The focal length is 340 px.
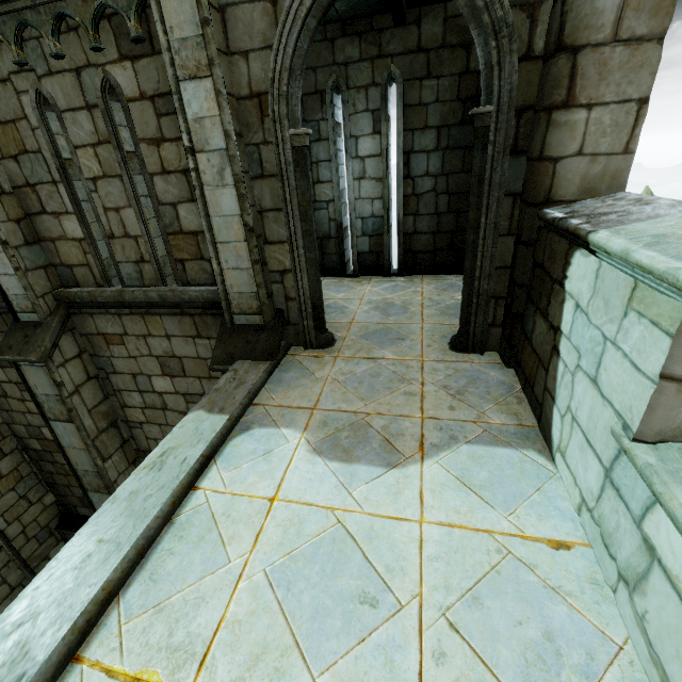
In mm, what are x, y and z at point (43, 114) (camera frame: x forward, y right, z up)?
(4223, -3688, 2804)

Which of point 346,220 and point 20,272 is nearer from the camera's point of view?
point 20,272

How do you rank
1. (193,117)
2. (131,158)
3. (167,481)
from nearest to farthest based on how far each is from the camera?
(167,481)
(193,117)
(131,158)

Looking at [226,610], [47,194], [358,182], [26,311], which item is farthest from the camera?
[358,182]

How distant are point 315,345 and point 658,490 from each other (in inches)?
142

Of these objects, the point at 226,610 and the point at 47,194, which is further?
the point at 47,194

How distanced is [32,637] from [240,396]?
2.12 meters

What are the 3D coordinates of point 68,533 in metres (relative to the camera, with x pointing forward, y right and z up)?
(8.47, -6.76, -4.78)

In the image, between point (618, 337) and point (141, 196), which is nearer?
point (618, 337)

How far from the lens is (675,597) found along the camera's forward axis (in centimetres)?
138

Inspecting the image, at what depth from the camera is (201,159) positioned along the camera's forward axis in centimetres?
365

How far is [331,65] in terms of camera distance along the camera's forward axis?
19.2 feet

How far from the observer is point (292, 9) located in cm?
301

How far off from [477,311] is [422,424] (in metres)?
1.61

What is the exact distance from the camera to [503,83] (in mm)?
2967

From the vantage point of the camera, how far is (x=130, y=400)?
20.4 ft

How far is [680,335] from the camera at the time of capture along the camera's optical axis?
1.41 m

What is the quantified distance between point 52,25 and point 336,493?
5.59 m

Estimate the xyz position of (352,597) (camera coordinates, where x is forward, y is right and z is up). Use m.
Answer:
(1.91, 0.06, -1.44)

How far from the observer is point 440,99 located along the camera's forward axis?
576 centimetres

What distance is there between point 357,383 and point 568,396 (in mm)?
1985

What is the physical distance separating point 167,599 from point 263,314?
9.79 ft

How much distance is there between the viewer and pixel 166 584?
2.05 meters
